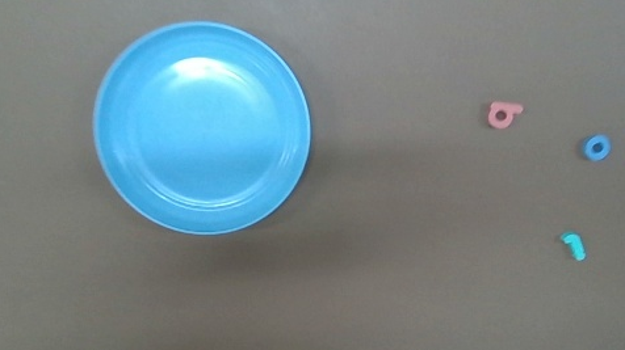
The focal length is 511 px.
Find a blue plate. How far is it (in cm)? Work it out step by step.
Location: (203, 127)
Endpoints: (124, 50), (279, 205)
Size in the image = √((279 − 124)² + (205 − 50)²) = 219 px
Real size ≈ 19.9 cm
Distance from the camera = focal length × real size ÷ size in the image = 511 × 19.9 ÷ 219 = 46.4 cm
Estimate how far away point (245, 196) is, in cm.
49.5
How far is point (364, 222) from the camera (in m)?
0.517
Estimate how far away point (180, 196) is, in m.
0.495
